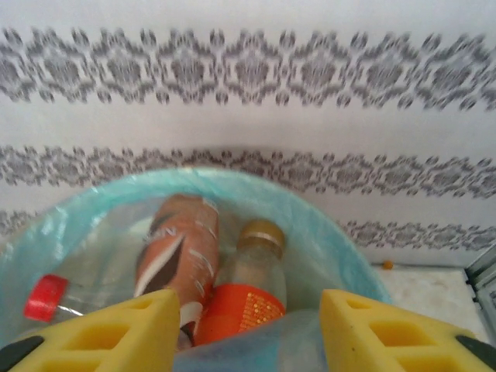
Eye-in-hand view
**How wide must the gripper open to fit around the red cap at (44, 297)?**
1.9 centimeters.

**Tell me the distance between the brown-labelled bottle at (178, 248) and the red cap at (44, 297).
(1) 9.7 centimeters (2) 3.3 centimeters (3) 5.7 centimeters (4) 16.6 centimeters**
1

